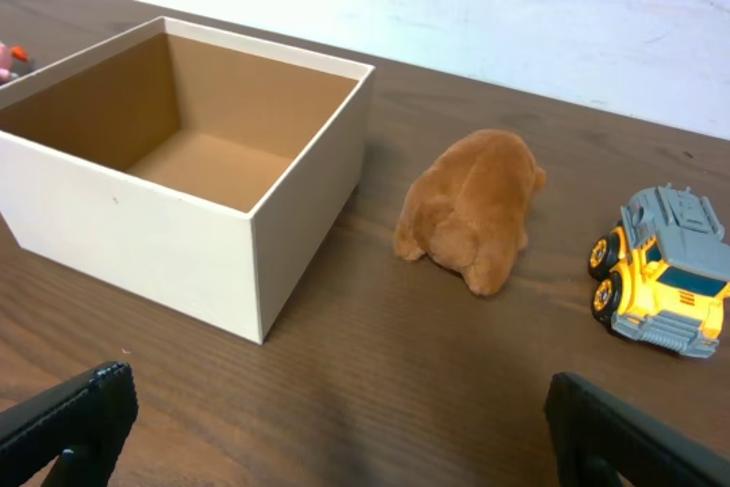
### Give the along-axis distance from the fingertip plane to the truck. A rough figure will do.
Around 16 centimetres forward.

### Exercise: find the lateral displacement from the fingertips to the brown plush toy. A rough figure will do.
Roughly 8 centimetres right for the brown plush toy.

### Is the truck to the gripper's left or to its right?
That's right.

